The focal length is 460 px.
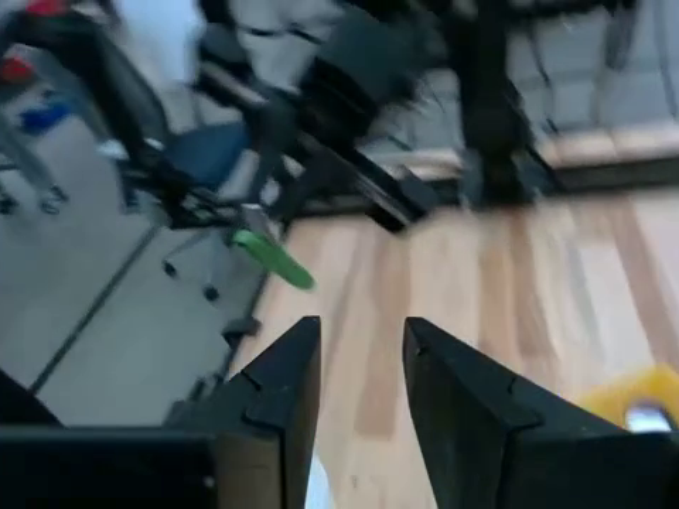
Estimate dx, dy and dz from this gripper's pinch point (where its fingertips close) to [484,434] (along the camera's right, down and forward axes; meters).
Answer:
(0.014, 0.006, -0.045)

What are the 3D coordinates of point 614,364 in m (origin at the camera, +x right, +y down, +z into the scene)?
(0.295, 0.118, 0.501)

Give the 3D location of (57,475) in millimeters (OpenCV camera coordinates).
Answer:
(-22, 17, 34)

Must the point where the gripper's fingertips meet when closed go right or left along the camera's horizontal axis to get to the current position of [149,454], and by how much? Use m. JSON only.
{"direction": "left", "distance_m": 0.020}

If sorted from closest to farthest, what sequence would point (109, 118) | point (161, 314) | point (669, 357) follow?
point (669, 357), point (109, 118), point (161, 314)

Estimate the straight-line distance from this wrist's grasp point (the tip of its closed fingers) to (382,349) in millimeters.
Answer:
492

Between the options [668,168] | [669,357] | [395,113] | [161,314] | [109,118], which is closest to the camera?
[395,113]

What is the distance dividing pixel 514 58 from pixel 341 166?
0.442m

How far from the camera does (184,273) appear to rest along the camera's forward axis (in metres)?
2.227

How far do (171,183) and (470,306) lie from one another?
57.9cm

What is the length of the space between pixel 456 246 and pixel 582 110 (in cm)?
216.3

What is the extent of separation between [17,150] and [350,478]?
10.751ft

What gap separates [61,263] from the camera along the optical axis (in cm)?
261.5

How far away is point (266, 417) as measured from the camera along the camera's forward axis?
0.198 feet

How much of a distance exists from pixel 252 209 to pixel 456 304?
41.4cm

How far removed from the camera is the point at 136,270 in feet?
7.747

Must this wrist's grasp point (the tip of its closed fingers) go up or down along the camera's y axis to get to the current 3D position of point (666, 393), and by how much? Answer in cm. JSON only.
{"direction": "down", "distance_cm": 10.7}

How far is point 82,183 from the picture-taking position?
133.78 inches

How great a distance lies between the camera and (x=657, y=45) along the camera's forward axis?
2.757 meters

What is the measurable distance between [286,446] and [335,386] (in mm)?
521

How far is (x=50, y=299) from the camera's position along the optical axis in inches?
93.25

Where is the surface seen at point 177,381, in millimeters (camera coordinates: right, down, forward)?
(-623, 486, 1730)

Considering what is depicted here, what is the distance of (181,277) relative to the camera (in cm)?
220.5

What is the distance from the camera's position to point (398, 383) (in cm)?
54.6

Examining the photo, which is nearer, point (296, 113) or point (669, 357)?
point (296, 113)

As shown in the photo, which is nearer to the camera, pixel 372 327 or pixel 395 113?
pixel 395 113

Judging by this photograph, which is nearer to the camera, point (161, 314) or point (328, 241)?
point (328, 241)
